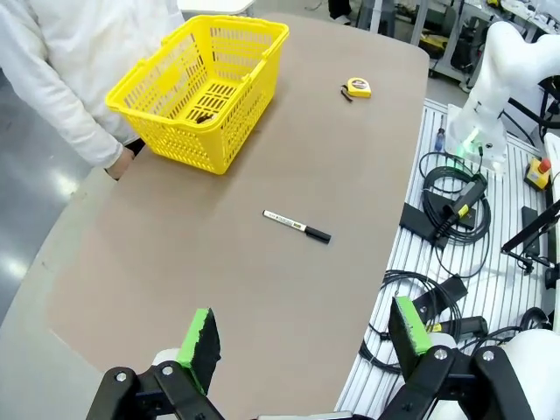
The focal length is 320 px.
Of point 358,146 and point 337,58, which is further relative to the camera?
point 337,58

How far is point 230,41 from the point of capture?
2.216ft

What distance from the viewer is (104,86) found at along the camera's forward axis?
62.4 cm

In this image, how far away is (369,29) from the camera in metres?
2.027

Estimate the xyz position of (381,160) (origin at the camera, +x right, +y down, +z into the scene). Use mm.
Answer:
(214, -144, 666)

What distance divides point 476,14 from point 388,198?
73.05 inches

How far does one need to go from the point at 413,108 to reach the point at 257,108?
40.7 cm

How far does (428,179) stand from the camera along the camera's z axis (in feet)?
2.644

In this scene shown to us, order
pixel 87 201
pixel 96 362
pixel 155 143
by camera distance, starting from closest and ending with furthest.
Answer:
pixel 96 362
pixel 155 143
pixel 87 201

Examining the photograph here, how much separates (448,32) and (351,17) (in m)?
0.836

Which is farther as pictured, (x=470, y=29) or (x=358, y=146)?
(x=470, y=29)

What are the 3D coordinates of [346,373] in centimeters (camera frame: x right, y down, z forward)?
(10.2, 24.7, 48.3)

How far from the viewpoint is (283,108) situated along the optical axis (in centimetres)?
73.4

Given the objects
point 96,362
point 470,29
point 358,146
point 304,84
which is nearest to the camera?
point 96,362

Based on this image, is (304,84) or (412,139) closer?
(412,139)

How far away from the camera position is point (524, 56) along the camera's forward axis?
19.95 inches

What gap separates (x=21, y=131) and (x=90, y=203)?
1408 millimetres

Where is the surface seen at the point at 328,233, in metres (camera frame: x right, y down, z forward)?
(0.082, 0.014, 0.593)

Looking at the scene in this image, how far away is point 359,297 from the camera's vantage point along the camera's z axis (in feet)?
1.770

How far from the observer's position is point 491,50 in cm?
62.4

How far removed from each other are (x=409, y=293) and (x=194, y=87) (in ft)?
2.398

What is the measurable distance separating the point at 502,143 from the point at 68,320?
1224 mm

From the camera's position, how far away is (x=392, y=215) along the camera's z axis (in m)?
0.608
